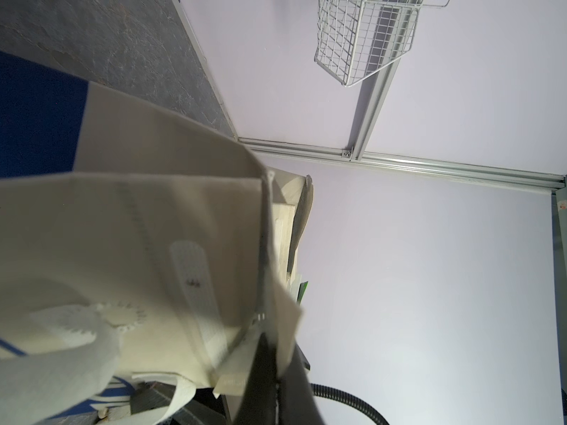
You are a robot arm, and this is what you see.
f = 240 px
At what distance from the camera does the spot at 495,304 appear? About 66.7 centimeters.
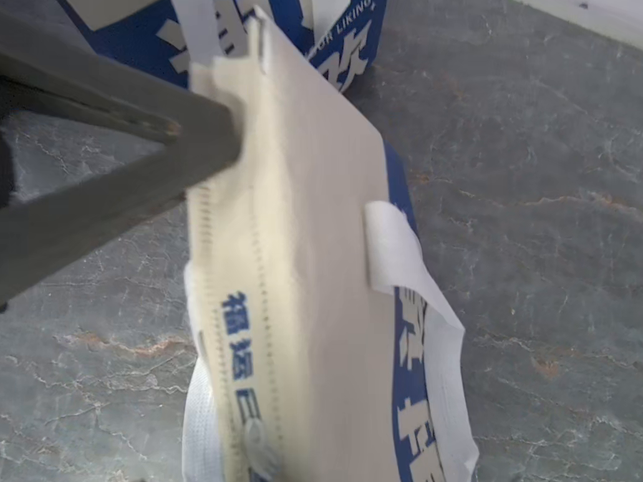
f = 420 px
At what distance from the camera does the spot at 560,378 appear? About 32.2 centimeters.
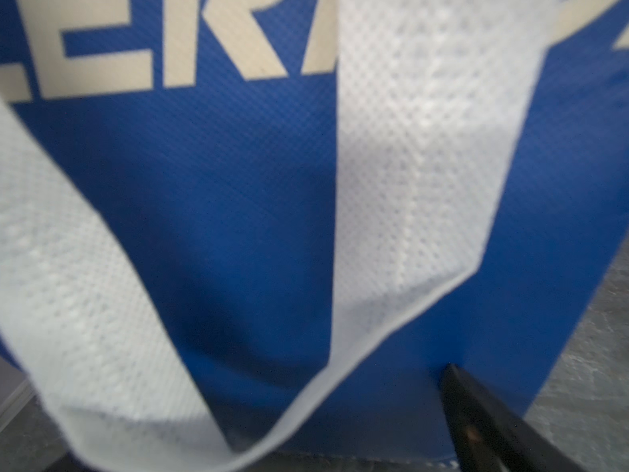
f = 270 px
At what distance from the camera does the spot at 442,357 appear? About 9.0 centimeters.
